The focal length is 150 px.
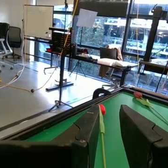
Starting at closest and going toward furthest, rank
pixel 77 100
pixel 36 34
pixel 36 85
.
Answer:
pixel 77 100 < pixel 36 85 < pixel 36 34

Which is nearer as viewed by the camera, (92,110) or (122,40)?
(92,110)

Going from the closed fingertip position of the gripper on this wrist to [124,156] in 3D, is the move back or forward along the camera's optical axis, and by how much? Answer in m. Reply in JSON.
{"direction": "forward", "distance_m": 0.242}

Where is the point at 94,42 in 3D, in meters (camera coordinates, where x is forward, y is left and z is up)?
(3.648, -0.250, 1.007)

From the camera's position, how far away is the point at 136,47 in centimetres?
326.4

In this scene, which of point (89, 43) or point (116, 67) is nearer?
point (116, 67)

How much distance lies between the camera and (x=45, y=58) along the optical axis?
468.6cm

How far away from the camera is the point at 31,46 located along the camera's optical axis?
485.9 cm

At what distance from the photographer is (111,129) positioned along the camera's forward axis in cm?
45.3

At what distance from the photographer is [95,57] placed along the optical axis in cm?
269.7

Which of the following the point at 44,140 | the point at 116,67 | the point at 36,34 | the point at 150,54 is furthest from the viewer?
the point at 36,34

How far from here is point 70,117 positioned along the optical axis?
493 millimetres

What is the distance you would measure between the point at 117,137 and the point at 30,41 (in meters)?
4.980

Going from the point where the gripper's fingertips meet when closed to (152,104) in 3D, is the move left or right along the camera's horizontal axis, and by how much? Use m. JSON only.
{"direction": "right", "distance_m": 0.305}

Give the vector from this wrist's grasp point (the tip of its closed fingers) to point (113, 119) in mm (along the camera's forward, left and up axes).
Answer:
(403, -82, -102)

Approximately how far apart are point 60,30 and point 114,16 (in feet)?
4.836

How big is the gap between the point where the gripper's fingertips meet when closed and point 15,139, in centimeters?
32.1

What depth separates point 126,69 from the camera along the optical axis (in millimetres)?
2399

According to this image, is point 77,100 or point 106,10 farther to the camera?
point 106,10

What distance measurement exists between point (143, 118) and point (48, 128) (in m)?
0.387

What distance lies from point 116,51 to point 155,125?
270.1 cm

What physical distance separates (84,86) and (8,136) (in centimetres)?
318.3

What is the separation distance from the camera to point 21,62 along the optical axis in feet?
15.984

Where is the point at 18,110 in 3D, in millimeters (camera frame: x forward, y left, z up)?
(2239, 934, -379)

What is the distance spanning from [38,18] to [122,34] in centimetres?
230.7

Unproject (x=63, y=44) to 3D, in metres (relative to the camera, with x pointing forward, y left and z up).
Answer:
(2.521, 0.326, 0.639)

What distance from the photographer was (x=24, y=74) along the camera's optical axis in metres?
3.829
